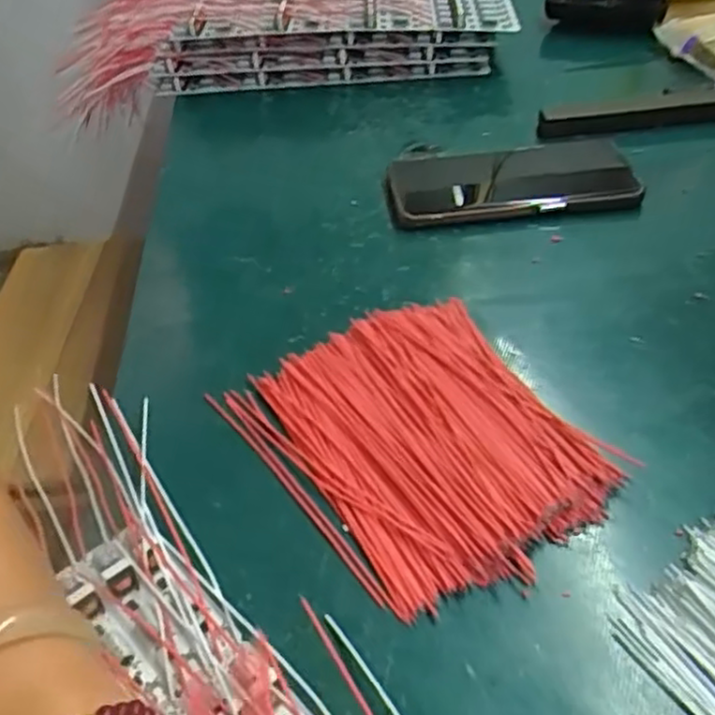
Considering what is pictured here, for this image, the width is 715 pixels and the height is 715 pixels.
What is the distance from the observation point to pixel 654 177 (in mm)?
485

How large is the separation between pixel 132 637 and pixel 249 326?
7.17 inches

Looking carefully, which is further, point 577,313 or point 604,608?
point 577,313

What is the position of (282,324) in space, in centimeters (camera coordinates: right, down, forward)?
(-4.2, -1.8, 40.6)

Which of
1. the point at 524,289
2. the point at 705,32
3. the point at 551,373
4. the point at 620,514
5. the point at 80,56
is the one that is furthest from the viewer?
the point at 80,56

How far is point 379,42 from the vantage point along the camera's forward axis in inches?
23.78

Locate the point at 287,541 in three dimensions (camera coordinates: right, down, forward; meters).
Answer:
(-0.030, 0.079, 0.308)

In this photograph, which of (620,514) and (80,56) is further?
(80,56)

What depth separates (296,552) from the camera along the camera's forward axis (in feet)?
0.999

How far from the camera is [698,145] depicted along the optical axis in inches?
20.10

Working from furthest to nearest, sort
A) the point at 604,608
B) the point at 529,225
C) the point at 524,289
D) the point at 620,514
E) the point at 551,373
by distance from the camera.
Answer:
the point at 529,225 → the point at 524,289 → the point at 551,373 → the point at 620,514 → the point at 604,608

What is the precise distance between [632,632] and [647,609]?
0.43 inches

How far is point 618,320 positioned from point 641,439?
7.8 centimetres

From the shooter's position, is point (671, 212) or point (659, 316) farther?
point (671, 212)

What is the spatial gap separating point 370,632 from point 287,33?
0.507m

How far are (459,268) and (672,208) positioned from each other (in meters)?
0.147

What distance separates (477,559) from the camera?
11.42 inches

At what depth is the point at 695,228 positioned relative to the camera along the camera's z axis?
0.446 m

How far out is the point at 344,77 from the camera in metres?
0.626

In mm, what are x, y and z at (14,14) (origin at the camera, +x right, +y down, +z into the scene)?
(-561, -561, 1180)

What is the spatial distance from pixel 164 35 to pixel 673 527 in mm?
558

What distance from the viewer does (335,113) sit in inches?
23.99

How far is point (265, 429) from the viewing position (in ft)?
1.141
